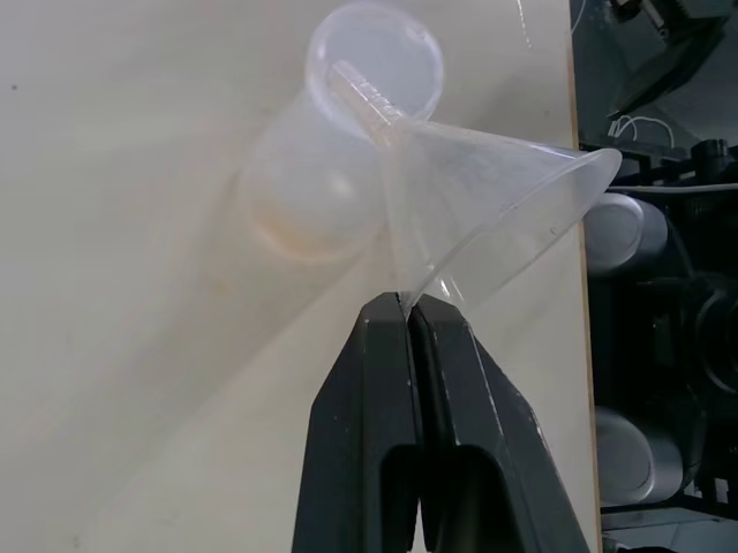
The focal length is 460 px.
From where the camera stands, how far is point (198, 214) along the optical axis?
253 mm

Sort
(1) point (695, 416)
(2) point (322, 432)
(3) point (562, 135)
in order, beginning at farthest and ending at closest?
(1) point (695, 416) → (3) point (562, 135) → (2) point (322, 432)

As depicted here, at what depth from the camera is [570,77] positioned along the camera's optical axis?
0.347m

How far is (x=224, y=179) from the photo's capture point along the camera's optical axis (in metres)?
0.259

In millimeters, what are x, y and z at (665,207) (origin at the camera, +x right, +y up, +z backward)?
(394, 94, -589)

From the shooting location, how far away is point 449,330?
0.074m

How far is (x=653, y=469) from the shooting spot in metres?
0.455

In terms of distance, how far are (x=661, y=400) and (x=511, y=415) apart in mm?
530

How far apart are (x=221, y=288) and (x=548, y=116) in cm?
26.3

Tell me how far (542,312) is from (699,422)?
0.997 feet

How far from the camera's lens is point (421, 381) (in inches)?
2.74

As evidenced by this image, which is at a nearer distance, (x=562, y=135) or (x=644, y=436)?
(x=562, y=135)

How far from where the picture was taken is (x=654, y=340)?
0.504 m

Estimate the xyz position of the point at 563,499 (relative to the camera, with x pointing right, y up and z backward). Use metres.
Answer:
(0.025, -0.028, -0.056)

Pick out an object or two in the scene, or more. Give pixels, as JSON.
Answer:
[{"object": "clear funnel", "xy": [484, 203]}]

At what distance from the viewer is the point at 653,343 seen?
505mm

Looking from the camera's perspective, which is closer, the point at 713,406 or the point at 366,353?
the point at 366,353
